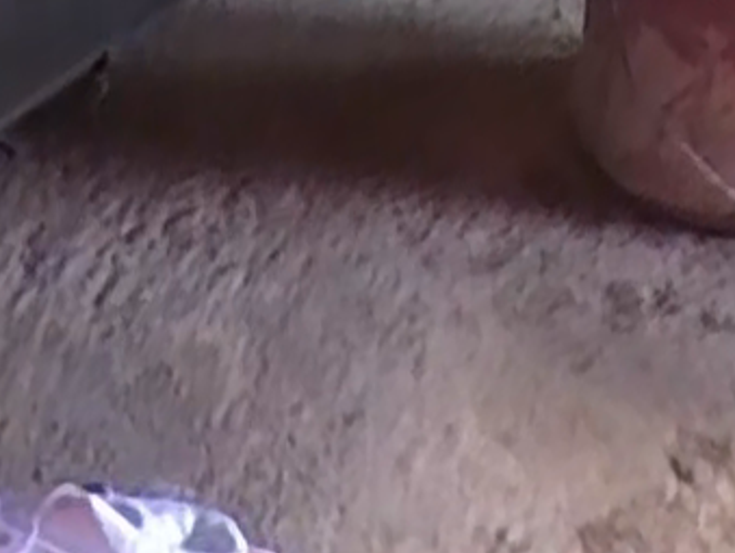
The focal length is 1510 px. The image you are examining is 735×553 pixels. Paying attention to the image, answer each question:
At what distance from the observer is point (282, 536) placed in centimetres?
80.7

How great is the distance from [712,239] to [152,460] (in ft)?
1.277

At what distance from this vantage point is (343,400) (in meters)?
0.874

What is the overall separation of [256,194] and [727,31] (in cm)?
33.3

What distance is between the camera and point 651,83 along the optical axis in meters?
0.909

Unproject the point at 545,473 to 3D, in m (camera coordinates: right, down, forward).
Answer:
(0.100, 0.110, 0.850)

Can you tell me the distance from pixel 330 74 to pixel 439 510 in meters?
0.363

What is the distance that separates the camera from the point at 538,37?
115.7cm

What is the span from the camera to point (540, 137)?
3.621 feet

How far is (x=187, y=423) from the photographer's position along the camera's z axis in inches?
34.23

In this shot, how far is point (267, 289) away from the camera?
0.947 m

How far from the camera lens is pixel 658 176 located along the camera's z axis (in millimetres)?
959

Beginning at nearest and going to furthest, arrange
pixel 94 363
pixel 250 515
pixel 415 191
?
pixel 250 515 → pixel 94 363 → pixel 415 191

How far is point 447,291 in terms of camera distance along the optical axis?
938 millimetres

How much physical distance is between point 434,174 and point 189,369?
251 mm

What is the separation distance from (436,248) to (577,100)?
0.758 ft

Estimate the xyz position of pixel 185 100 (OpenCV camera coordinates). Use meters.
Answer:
(-0.117, -0.113, 0.967)

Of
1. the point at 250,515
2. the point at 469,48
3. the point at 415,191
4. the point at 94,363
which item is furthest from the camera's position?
the point at 469,48

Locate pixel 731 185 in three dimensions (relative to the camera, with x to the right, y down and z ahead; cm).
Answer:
(23.0, -5.7, 94.3)

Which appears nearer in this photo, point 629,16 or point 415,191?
point 629,16

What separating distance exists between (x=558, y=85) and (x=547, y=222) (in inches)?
7.10

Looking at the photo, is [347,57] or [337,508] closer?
[337,508]
